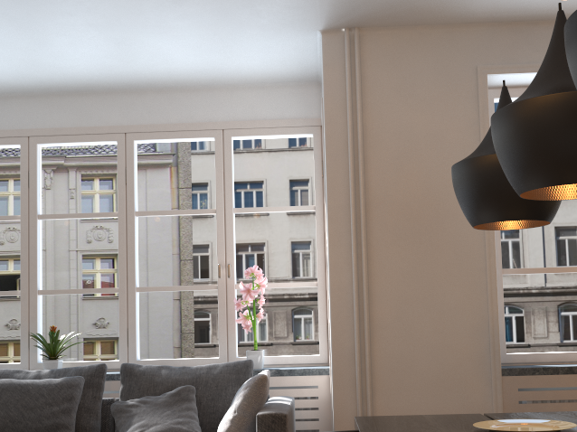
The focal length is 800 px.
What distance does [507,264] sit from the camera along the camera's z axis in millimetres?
50863

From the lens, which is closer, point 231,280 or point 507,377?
point 507,377

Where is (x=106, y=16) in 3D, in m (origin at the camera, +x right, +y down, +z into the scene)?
(-0.99, -1.08, 4.45)

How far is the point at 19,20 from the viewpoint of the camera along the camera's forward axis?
446 cm

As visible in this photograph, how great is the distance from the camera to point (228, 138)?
5643 millimetres

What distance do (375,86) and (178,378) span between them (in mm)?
2088

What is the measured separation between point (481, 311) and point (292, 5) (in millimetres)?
1973

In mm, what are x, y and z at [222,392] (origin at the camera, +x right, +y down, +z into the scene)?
(-396, 1054, 4711)

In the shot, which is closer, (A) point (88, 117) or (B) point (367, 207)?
(B) point (367, 207)

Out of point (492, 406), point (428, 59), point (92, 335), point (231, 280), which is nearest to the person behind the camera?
point (492, 406)

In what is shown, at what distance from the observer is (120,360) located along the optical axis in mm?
5452

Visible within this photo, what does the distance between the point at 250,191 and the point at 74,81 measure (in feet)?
183

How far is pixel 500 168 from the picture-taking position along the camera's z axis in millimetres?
2749

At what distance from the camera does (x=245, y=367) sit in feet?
15.8

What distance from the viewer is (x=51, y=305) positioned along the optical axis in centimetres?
6083

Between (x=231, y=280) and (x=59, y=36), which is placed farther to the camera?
(x=231, y=280)

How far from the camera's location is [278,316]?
59.2 m

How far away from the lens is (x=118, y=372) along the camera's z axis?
5.24 m

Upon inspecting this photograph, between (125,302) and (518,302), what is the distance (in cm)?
4762

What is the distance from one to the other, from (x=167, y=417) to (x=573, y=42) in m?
3.49

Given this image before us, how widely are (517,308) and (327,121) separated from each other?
158 feet

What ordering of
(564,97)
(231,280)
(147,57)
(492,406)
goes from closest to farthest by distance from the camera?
1. (564,97)
2. (492,406)
3. (147,57)
4. (231,280)

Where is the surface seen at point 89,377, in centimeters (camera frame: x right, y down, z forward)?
(-122, 99, 485)
